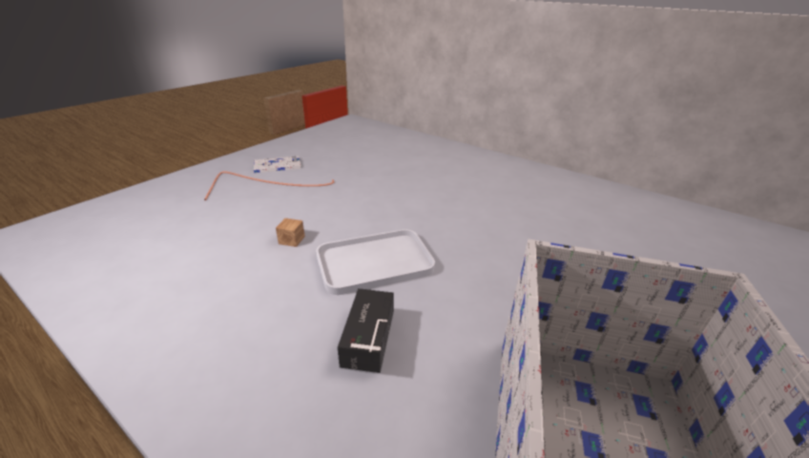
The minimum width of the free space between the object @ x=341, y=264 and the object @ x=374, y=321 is 1.5 inches.
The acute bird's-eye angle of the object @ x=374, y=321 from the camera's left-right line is 82 degrees.
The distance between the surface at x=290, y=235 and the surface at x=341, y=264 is 4.6 inches.
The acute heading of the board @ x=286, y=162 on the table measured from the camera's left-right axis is 17 degrees.
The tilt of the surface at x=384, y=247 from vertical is 90 degrees.
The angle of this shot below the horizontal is 33 degrees.
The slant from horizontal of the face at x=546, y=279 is 90 degrees.
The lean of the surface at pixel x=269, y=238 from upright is 90 degrees.
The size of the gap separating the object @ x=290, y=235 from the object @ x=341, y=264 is 2.0 inches.
